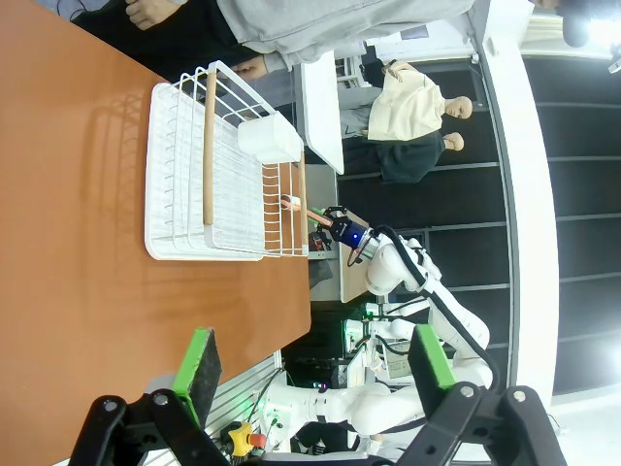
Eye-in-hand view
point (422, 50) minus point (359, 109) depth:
1.30 metres
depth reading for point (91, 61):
0.38 metres
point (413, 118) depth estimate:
2.25 metres
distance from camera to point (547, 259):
3.13 metres
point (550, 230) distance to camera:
3.12 metres
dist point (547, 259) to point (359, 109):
2.55 metres
